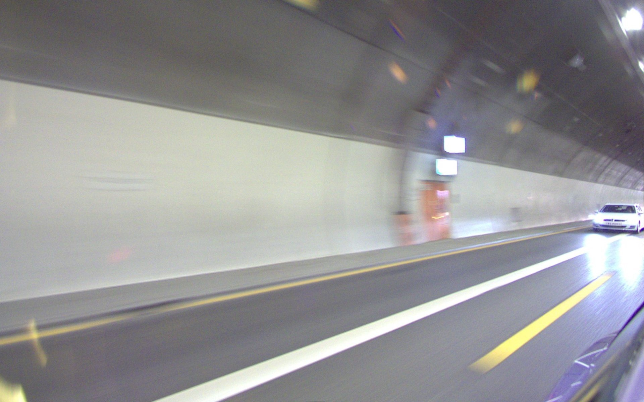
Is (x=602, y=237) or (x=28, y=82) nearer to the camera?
(x=28, y=82)

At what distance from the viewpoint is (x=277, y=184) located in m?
7.79

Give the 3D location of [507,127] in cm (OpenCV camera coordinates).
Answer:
(788, -277, 1384)

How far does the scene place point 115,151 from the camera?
5.66 m

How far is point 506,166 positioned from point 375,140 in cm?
960

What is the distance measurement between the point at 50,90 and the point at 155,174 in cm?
189

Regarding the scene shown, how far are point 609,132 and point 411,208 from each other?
1922 cm

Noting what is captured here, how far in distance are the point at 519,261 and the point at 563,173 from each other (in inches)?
691

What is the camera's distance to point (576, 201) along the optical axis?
24532mm

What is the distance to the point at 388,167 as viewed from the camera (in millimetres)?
10316

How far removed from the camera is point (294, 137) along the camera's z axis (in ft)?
25.8

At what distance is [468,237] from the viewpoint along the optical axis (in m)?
12.7

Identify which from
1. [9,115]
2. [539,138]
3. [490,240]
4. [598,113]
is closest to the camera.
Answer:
[9,115]

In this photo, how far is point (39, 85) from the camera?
15.9ft

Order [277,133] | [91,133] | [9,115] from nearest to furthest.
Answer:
[9,115] < [91,133] < [277,133]

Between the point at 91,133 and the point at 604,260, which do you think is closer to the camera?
the point at 91,133

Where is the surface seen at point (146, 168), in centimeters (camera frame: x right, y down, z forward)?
(-308, -50, 598)

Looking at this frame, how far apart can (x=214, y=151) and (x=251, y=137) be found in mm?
872

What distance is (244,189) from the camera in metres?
7.25

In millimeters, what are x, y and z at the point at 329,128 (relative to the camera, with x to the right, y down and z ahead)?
(296, -1669, 8415)

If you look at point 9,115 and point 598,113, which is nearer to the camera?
point 9,115

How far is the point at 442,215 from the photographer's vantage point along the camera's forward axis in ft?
41.1

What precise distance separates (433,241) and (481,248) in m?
1.66
